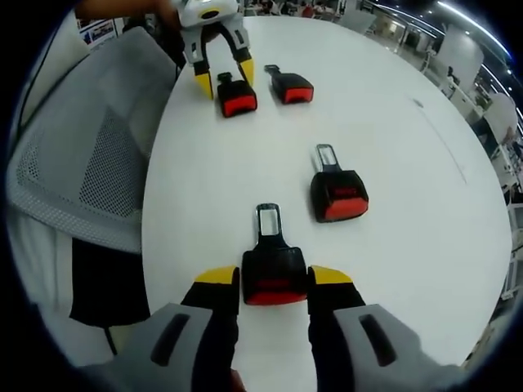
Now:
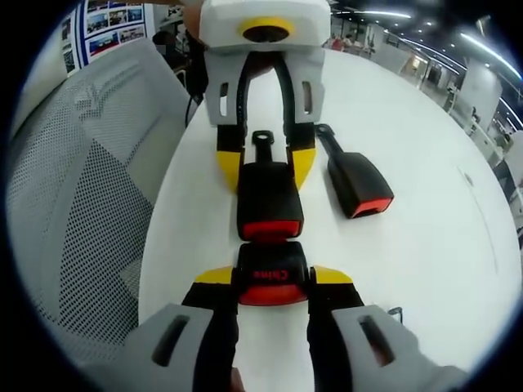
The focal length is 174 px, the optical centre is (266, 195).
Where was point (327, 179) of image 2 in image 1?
[272, 90]
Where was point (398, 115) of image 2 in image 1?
[346, 59]
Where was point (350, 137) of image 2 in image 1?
[294, 70]
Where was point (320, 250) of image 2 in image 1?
[266, 118]
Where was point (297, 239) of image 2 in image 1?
[251, 114]
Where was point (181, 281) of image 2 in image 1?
[179, 147]
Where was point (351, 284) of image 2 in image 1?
on the gripper
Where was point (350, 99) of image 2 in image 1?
[302, 50]
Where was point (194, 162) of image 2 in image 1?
[185, 95]
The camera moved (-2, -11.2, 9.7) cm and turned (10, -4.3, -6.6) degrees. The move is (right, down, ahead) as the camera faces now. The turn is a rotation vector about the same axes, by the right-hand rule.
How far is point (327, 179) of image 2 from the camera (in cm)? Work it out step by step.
In image 1: (272, 90)
Lens distortion: too large to triangulate
Depth by eye ≈ 18.7 cm
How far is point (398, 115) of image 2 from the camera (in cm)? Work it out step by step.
In image 1: (346, 59)
Lens distortion: too large to triangulate
Depth by eye ≈ 31.4 cm
